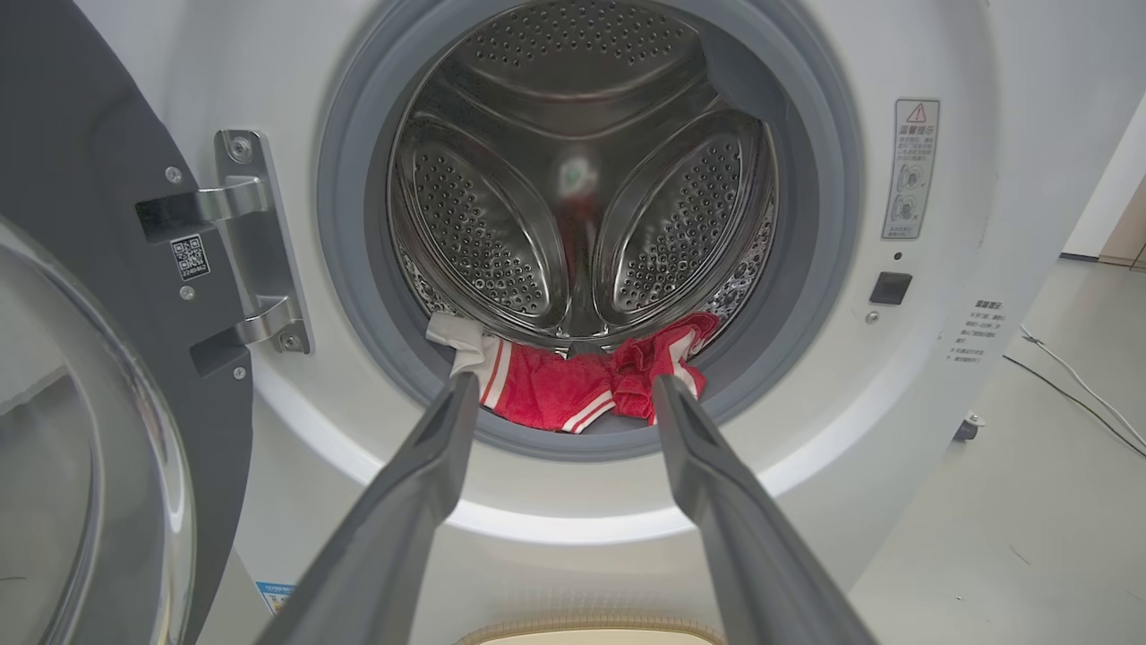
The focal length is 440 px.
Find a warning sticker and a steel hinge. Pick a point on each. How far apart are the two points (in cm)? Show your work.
Warning sticker: pixel (910, 167), depth ≈ 24.3 cm
Steel hinge: pixel (252, 243), depth ≈ 25.6 cm
Offset in the image plane ≈ 38.3 cm
Depth offset = 25.6 − 24.3 = 1.3 cm
Straight-line distance = √(offset in the image plane² + depth offset²) = √(38.3² + 1.3²) = 38.3 cm
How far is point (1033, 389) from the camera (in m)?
1.119
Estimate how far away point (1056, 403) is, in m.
1.069
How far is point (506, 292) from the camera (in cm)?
66.9
